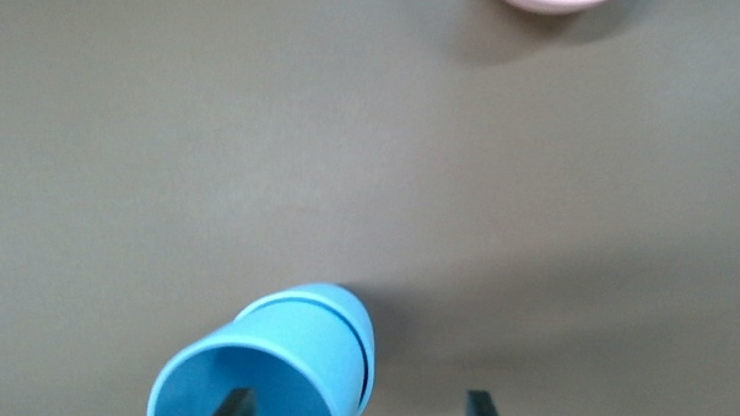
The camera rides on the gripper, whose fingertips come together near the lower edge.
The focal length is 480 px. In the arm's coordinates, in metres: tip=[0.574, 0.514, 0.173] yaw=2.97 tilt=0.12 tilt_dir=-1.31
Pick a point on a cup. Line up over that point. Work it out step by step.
Cup: pixel (298, 346)
Going straight down, the gripper lands at: (391, 320)
Error right in the image ≈ -0.028 m
Error up in the image ≈ 0.017 m (measured in the arm's xy plane; from this camera angle, the point appears below the landing spot)
Image right, in the arm's axes = (cos(yaw), sin(yaw)) = (cos(2.97), sin(2.97)) = (-0.985, 0.171)
Image up, in the arm's axes = (-sin(yaw), cos(yaw)) = (-0.171, -0.985)
Move = error right * image right + error up * image up = -0.028 * (-0.985, 0.171) + 0.017 * (-0.171, -0.985) = (0.025, -0.022) m
New position = tip + move = (0.574, 0.514) + (0.025, -0.022) = (0.599, 0.492) m
Distance to move = sqrt(0.025^2 + (-0.022)^2) = 0.033 m
Already lined up (within 0.02 m)? 0.033 >= 0.02, so no
